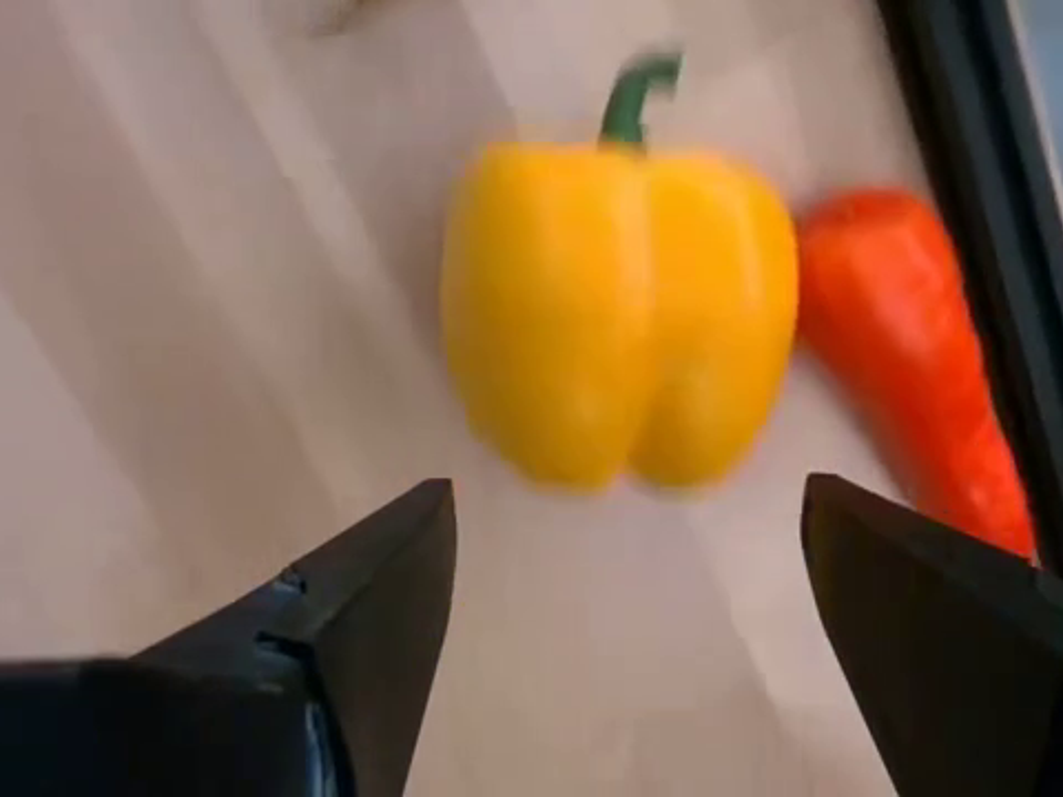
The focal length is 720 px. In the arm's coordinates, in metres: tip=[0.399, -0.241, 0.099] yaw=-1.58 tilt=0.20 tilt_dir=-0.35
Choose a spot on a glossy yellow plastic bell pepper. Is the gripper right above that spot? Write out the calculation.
Glossy yellow plastic bell pepper: at (616, 311)
Going straight down, the gripper lands at: (596, 474)
Offset right in the image: about 0.003 m
Offset up in the image: about 0.031 m
Image right, in the arm's axes = (cos(yaw), sin(yaw)) = (cos(-1.58), sin(-1.58)) = (-0.009, -1.000)
Image up, in the arm's axes = (-sin(yaw), cos(yaw)) = (1.000, -0.009)
Move = offset right * image right + offset up * image up = 0.003 * (-0.009, -1.000) + 0.031 * (1.000, -0.009) = (0.031, -0.003) m
Goal = tip + move = (0.399, -0.241) + (0.031, -0.003) = (0.430, -0.244) m
Distance to move = sqrt(0.031^2 + (-0.003)^2) = 0.031 m
Lined up (within 0.02 m)? 0.031 >= 0.02, so no
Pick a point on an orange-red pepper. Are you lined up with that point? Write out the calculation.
Orange-red pepper: at (913, 353)
Going straight down, the gripper lands at: (596, 474)
Offset right in the image: about 0.080 m
Offset up in the image: about 0.020 m
Image right, in the arm's axes = (cos(yaw), sin(yaw)) = (cos(-1.58), sin(-1.58)) = (-0.009, -1.000)
Image up, in the arm's axes = (-sin(yaw), cos(yaw)) = (1.000, -0.009)
Move = offset right * image right + offset up * image up = 0.080 * (-0.009, -1.000) + 0.020 * (1.000, -0.009) = (0.019, -0.080) m
Goal = tip + move = (0.399, -0.241) + (0.019, -0.080) = (0.418, -0.321) m
Distance to move = sqrt(0.019^2 + (-0.080)^2) = 0.082 m
Lined up (within 0.02 m)? 0.082 >= 0.02, so no
